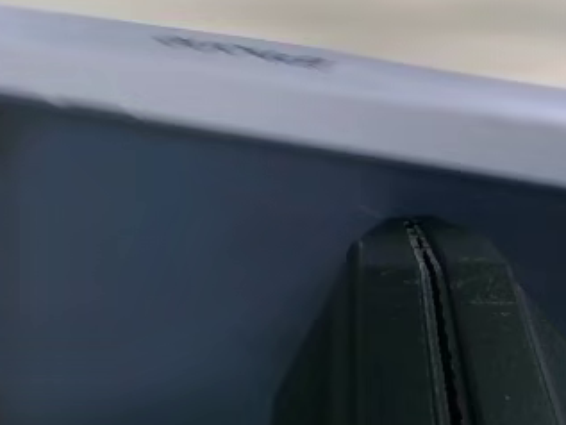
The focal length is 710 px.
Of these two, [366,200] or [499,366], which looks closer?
[499,366]

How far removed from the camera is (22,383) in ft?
0.401

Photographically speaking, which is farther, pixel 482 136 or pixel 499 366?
pixel 482 136

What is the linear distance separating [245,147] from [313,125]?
0.041ft

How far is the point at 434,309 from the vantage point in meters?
0.071

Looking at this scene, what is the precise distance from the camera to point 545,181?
3.62 inches

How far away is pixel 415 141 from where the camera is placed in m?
0.093

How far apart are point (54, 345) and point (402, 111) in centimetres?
6.9

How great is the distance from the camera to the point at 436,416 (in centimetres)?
6.1

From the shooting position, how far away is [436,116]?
92 millimetres

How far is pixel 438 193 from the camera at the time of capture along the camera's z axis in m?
0.098

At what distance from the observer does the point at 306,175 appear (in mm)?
104

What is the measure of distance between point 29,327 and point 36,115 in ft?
0.117

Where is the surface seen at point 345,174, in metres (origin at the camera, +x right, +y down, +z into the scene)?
(0.009, -0.006, 0.102)

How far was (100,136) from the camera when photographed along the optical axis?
109mm

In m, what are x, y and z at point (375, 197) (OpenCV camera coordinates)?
(0.013, -0.002, 0.101)

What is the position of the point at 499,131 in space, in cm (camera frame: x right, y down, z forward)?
(2.8, -1.1, 9.1)

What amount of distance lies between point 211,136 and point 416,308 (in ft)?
0.152

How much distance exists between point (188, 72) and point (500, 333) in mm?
56
